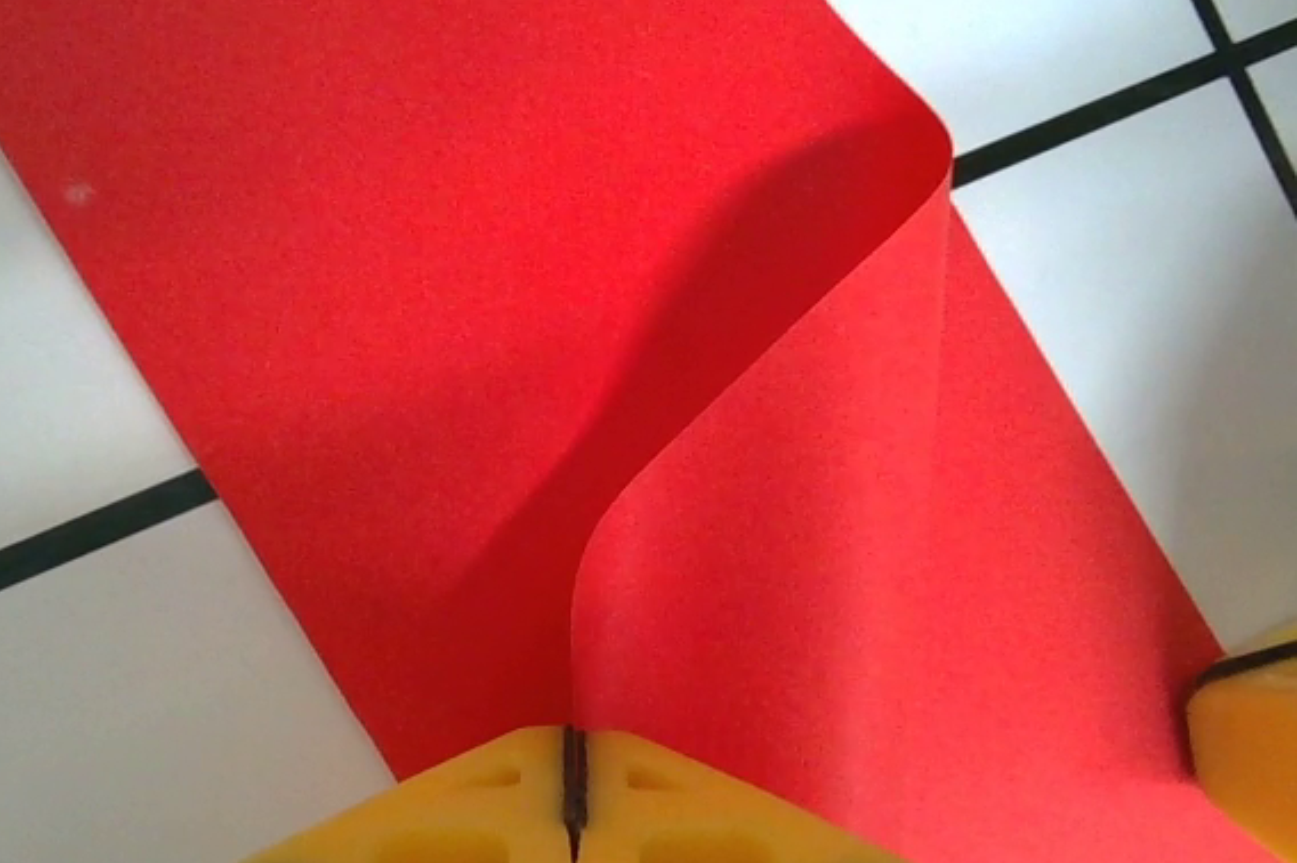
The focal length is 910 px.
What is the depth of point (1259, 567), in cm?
12.4
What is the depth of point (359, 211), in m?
0.10
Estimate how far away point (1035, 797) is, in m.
0.11
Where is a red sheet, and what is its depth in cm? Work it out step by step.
Pixel: (537, 270)
Edge pixels: (282, 591), (946, 176)
Span in the image = √((946 − 282)² + (591 − 176)²) = 783 px
Real span ≈ 9.9 cm
Depth = focal length × real span / span in the image = 910 × 9.9 / 783 = 11.5 cm
